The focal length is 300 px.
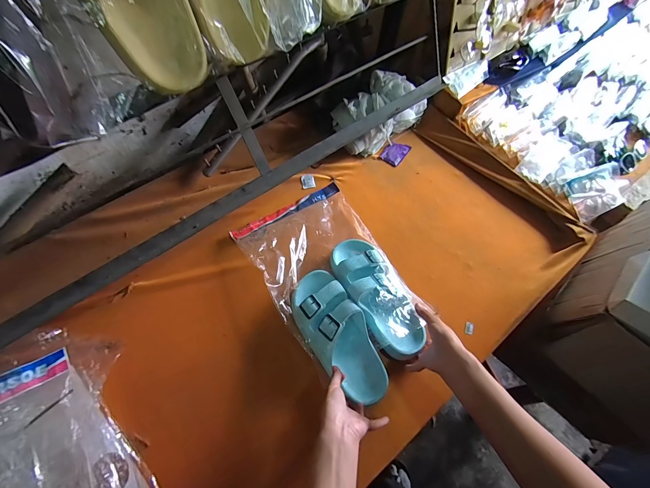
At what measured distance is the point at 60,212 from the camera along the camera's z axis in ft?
2.174

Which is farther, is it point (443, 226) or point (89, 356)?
point (443, 226)

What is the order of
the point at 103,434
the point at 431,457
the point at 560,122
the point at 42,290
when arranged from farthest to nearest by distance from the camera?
1. the point at 431,457
2. the point at 560,122
3. the point at 42,290
4. the point at 103,434

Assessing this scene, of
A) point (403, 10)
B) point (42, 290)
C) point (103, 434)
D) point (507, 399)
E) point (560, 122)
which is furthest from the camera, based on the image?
point (560, 122)

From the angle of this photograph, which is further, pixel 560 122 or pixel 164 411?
pixel 560 122

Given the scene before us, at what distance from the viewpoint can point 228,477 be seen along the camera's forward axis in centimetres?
46.0

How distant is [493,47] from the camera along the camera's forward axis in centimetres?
83.4

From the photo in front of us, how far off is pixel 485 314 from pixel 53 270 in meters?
0.854

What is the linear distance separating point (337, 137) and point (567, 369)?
0.605 meters

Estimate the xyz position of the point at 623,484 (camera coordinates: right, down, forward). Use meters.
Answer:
(0.850, 0.684, 0.845)

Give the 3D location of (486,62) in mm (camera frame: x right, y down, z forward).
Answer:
(436, -488, 801)

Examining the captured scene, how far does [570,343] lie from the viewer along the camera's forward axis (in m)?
0.507

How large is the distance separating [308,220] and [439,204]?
31.5cm

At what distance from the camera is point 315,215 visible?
65.9 centimetres

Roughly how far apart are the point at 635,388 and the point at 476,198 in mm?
428

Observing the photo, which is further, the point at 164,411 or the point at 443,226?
the point at 443,226

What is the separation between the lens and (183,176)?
687 mm

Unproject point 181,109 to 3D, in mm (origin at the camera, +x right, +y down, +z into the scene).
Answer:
(-331, -311, 686)

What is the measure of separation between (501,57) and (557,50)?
0.171 metres

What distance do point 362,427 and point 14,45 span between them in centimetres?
49.4

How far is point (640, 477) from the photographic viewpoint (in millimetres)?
810

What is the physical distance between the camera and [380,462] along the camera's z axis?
0.444m

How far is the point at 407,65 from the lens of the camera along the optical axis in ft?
2.690
